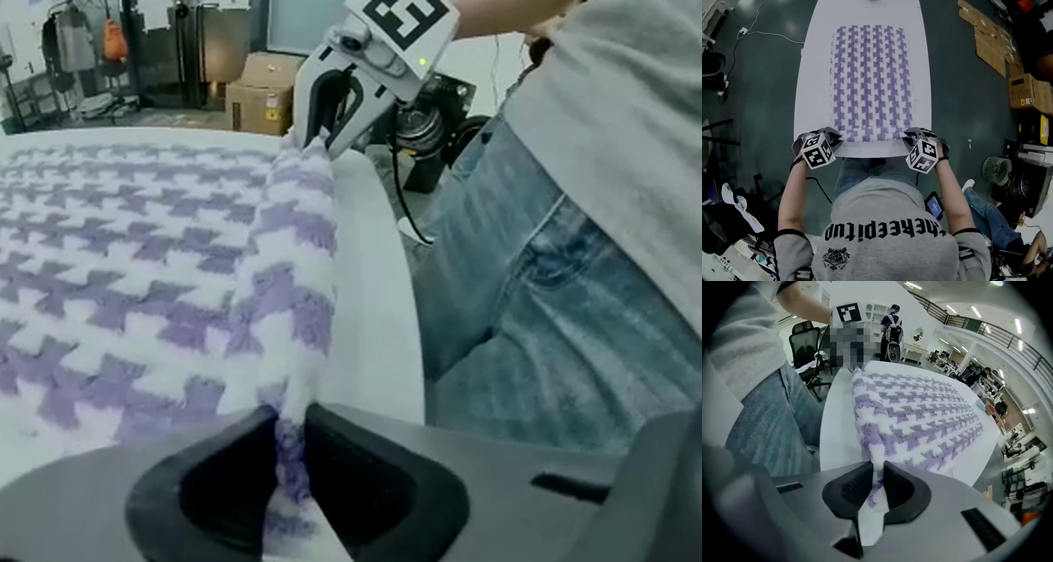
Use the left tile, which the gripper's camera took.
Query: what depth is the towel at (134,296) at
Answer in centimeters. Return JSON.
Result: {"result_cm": 11.2}
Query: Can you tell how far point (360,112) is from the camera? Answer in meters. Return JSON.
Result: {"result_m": 0.222}
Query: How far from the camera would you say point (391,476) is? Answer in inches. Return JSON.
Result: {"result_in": 2.5}
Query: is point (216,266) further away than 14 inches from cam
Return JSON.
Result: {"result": false}
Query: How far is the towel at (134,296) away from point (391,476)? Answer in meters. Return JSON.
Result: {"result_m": 0.143}
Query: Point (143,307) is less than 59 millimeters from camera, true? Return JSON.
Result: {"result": false}
